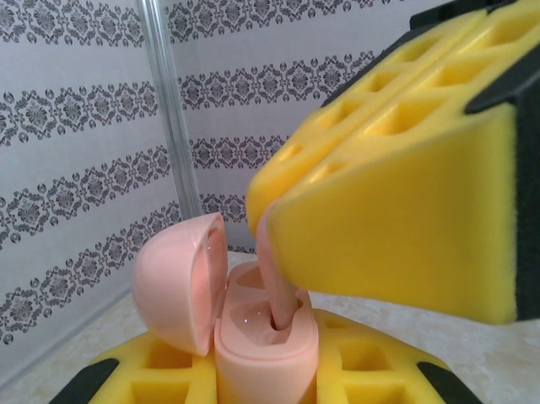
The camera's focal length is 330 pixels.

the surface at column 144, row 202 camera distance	0.70 metres.
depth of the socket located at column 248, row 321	0.07 metres.
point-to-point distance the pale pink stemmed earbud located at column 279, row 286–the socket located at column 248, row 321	0.01 metres.
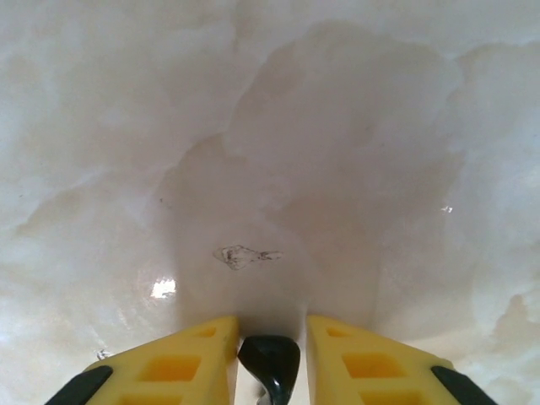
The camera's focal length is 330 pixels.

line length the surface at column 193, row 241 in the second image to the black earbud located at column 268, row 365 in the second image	0.04 metres.
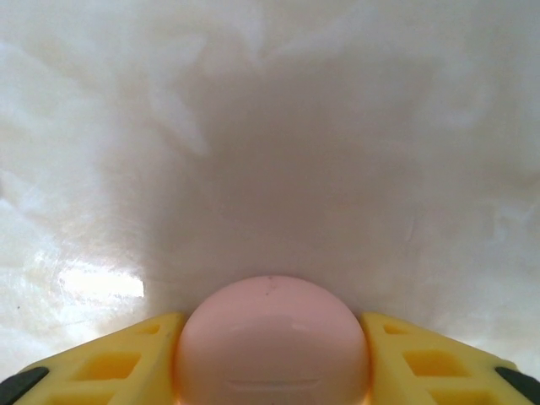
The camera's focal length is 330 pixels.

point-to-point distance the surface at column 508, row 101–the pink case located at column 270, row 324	0.07 metres.
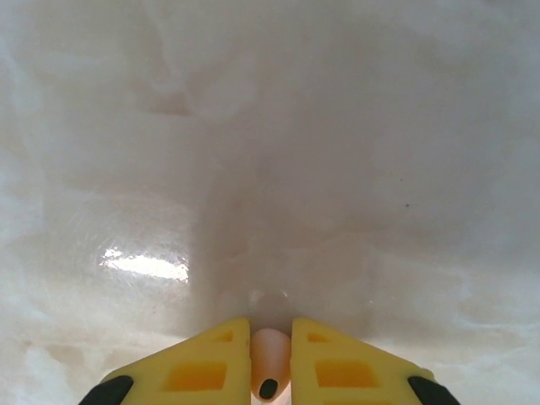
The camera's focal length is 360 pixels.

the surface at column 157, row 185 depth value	0.08 metres.
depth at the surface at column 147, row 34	0.07 metres.
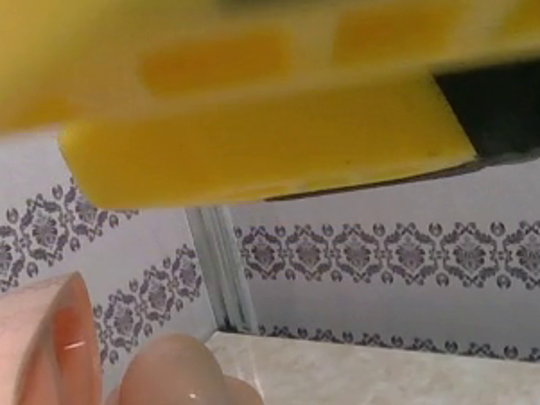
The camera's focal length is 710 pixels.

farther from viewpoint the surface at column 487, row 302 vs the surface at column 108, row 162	The surface at column 487, row 302.
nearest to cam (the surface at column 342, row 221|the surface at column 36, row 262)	The surface at column 36, row 262.
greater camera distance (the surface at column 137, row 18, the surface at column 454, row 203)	The surface at column 454, row 203.
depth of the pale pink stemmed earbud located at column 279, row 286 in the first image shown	0.07 metres.
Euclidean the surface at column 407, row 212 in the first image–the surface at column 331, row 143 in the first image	0.02 metres.
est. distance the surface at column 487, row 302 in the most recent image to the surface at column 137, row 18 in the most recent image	0.74 metres.
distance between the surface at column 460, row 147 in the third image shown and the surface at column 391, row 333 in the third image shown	0.05 metres.
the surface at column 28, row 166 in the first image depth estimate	0.49 metres.
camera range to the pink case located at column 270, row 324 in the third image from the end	0.07 metres.
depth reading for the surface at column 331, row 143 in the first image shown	0.07 metres.
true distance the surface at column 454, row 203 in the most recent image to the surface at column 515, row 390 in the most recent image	0.18 metres.
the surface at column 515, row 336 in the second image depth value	0.09 metres.
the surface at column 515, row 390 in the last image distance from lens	0.61 metres.
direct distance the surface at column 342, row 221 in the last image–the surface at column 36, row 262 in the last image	0.33 metres.
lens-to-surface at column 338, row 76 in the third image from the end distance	0.07 metres.
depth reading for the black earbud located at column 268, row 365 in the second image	0.09 metres.
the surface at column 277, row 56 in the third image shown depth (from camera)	0.07 metres.
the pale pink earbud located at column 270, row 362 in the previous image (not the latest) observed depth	0.09 metres.
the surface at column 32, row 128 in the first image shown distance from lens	0.49 metres.
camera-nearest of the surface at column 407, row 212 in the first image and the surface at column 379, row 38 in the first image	The surface at column 407, row 212 in the first image.
